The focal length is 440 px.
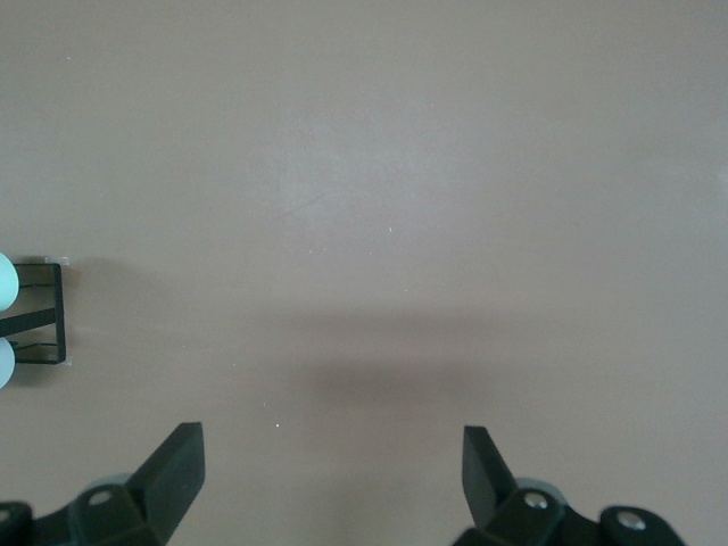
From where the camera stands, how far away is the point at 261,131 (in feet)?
1.791

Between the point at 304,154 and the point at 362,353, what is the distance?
10.38 inches

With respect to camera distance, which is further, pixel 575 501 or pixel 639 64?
pixel 575 501

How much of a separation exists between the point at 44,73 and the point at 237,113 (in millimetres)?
244

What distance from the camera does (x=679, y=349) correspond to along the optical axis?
56.8 centimetres

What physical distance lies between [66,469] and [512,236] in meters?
0.673

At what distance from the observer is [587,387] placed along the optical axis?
1.886ft

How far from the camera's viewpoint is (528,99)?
0.538 metres

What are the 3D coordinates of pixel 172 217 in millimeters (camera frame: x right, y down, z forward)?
(-248, -73, 559)

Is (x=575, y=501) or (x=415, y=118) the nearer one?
(x=415, y=118)

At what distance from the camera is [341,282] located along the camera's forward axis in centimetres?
56.4

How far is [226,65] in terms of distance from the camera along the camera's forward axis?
21.16 inches

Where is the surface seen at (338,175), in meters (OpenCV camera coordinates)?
(-0.036, -0.124, 0.550)

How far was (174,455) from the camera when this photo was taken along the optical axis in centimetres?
12.7

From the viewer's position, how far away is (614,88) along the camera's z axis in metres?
0.535

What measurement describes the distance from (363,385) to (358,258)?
16.6 cm

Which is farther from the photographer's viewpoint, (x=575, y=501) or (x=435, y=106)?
(x=575, y=501)

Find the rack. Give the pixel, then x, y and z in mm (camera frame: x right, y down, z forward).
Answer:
(40,313), at (-401, 47, 535)
